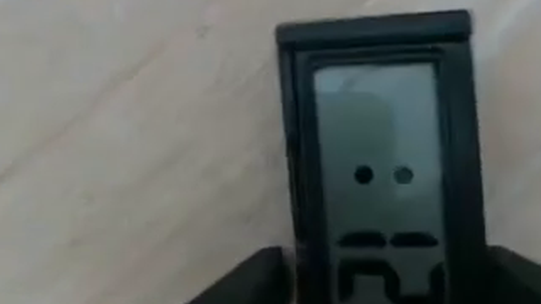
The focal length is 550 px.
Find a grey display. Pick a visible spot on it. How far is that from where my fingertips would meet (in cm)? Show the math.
Where the fingertips would meet: pixel (378, 266), depth ≈ 11.0 cm
Grey display: pixel (384, 190), depth ≈ 9.2 cm
Forward = object depth - fingertip depth = 9.2 - 11.0 = -1.8 cm
Right of the fingertips ≈ -0.1 cm
Down from the fingertips ≈ -1.6 cm
Total distance = √(forward² + right² + down²) = √((-1.8)² + (-0.1)² + (-1.6)²) = 2.4 cm
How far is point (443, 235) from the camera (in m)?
0.09
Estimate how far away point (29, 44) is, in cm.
11.1
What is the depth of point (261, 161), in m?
0.11
